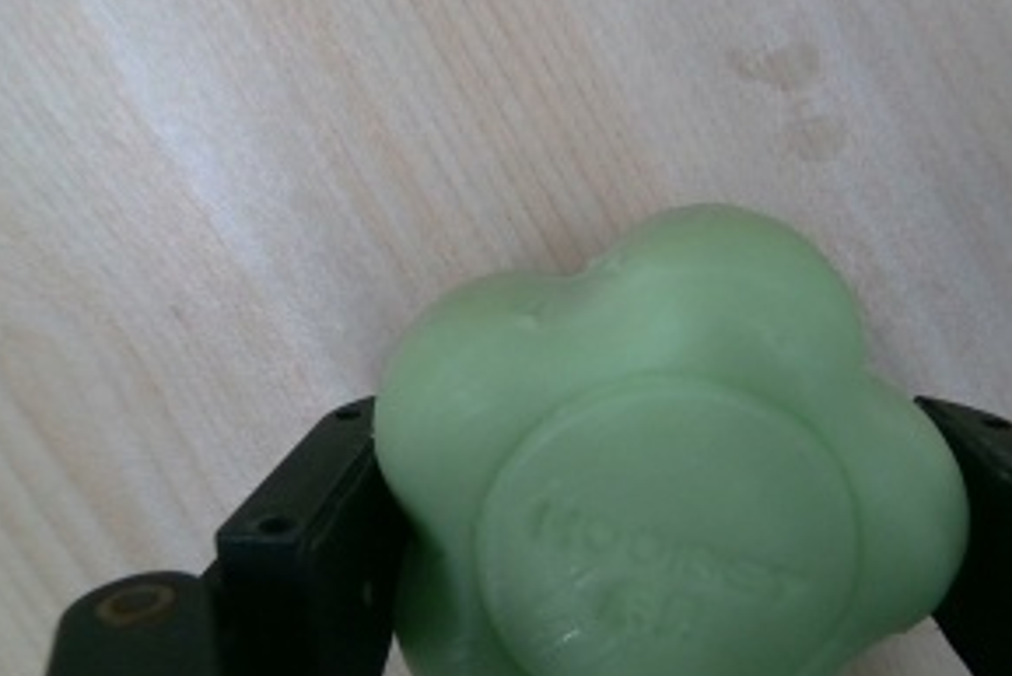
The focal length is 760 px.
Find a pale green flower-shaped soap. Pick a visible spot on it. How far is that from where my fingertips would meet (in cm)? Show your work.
Where the fingertips would meet: pixel (643, 429), depth ≈ 11.2 cm
Pale green flower-shaped soap: pixel (681, 492), depth ≈ 6.2 cm
Ahead = object depth − fingertip depth = 6.2 − 11.2 = -5.0 cm
Right of the fingertips ≈ -0.1 cm
Down from the fingertips ≈ 0.2 cm
Total distance = √(ahead² + right² + down²) = √((-5.0)² + (-0.1)² + 0.2²) = 5.0 cm
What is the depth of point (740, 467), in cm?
6.2
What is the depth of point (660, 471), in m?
0.062
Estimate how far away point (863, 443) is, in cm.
6.6
